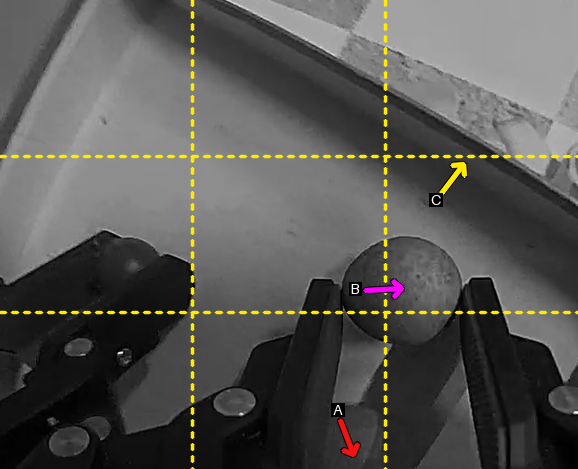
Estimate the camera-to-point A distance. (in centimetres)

12.0cm

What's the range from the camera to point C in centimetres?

12.5cm

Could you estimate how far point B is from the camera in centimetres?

11.4cm

